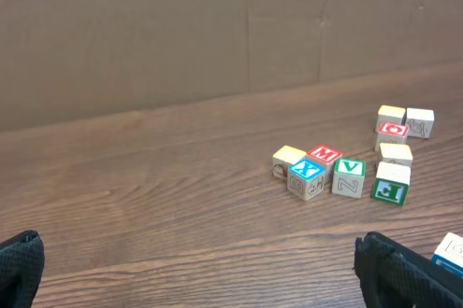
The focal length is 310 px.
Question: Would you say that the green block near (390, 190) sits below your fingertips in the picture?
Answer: No.

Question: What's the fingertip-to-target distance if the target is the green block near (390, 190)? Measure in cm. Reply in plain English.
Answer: 29.6 cm, roughly.

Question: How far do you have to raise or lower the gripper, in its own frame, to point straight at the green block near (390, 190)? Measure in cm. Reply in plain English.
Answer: You'd move 11.2 cm down.

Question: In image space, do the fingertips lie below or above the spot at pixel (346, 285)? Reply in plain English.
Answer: In the picture, the fingertips are above the spot at pixel (346, 285).

